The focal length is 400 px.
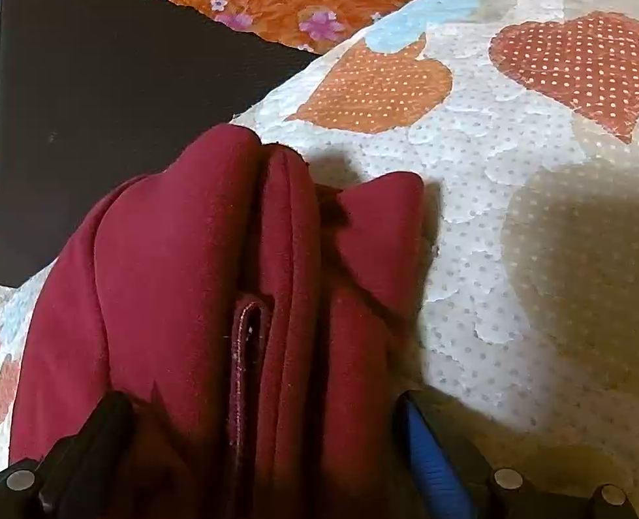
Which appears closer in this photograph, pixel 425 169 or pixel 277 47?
pixel 425 169

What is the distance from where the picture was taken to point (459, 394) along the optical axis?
109 millimetres

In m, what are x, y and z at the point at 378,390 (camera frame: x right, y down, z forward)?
(0.016, 0.034, 0.102)

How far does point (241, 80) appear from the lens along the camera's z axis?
30.0 cm

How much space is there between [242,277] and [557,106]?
0.138 meters

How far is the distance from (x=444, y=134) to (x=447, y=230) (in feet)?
0.161

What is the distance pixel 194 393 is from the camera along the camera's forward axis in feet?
0.309

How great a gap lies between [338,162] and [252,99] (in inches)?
6.31

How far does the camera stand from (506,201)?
0.427 ft

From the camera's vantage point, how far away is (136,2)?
9.34 inches

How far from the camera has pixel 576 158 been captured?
120 mm

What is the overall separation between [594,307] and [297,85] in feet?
0.789

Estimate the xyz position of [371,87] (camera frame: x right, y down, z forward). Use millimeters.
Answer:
(31, -96, 210)

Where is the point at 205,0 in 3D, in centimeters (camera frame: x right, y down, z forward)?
(-7.5, -19.4, 24.5)

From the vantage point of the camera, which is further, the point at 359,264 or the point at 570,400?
the point at 359,264

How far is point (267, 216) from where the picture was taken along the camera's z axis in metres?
0.123

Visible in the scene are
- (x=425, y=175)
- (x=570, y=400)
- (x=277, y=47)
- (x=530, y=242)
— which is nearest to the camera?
(x=570, y=400)

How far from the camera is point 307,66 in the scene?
0.926ft

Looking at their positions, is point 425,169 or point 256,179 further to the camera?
point 425,169

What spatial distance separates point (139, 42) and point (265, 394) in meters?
0.297

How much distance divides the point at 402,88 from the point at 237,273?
5.51 inches

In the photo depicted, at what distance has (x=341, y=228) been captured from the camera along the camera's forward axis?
132mm

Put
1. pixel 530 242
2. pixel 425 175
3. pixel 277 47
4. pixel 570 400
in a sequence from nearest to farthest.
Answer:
1. pixel 570 400
2. pixel 530 242
3. pixel 425 175
4. pixel 277 47
